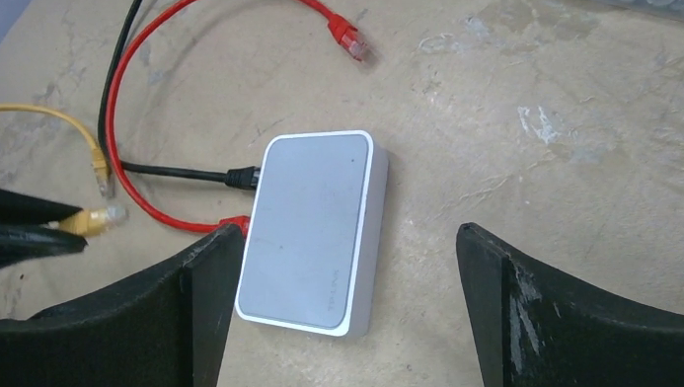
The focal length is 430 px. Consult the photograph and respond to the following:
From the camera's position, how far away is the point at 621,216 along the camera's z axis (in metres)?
0.177

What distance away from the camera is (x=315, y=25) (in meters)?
0.296

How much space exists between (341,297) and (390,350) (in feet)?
0.118

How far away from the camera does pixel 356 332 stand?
8.04 inches

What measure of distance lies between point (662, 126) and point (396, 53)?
14.2cm

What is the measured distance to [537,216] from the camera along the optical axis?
19.3 centimetres

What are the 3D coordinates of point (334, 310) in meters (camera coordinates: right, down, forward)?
(-0.004, 0.055, 0.201)

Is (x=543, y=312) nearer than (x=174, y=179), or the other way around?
(x=543, y=312)

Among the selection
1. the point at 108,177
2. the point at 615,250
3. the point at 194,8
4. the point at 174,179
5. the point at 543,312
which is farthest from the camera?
the point at 194,8

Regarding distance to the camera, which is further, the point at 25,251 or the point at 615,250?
the point at 25,251

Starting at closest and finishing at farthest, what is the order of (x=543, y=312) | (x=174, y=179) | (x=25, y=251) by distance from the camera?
1. (x=543, y=312)
2. (x=25, y=251)
3. (x=174, y=179)

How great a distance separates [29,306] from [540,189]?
0.388 m

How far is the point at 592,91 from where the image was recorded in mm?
198

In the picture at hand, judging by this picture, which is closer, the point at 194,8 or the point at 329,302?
the point at 329,302

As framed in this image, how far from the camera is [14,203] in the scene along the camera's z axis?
0.696 ft

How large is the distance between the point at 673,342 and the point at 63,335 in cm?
9.5

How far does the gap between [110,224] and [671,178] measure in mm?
267

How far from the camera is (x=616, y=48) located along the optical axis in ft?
0.650

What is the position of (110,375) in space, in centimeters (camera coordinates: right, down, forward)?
(-4.6, 3.6, 8.6)

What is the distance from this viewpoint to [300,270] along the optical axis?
0.216 meters

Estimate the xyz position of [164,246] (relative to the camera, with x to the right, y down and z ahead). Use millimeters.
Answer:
(-122, 36, 299)

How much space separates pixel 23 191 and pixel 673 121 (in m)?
0.500

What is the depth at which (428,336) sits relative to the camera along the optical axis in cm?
19.9
